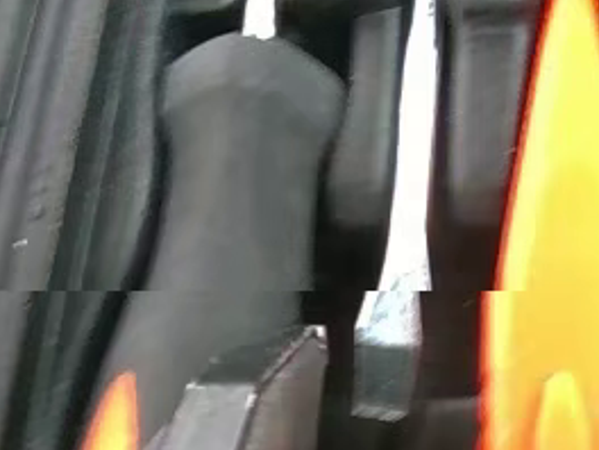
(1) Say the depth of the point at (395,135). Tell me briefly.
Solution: The estimated depth of the point at (395,135) from the camera is 117 millimeters.
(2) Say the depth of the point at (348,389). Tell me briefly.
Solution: The estimated depth of the point at (348,389) from the camera is 104 millimeters.
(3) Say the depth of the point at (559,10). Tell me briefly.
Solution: The estimated depth of the point at (559,10) from the camera is 116 millimeters.
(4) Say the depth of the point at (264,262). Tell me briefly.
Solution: The estimated depth of the point at (264,262) from the camera is 108 millimeters.
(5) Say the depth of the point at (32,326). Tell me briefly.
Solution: The estimated depth of the point at (32,326) from the camera is 109 millimeters.
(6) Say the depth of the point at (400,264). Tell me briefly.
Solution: The estimated depth of the point at (400,264) from the camera is 108 millimeters.
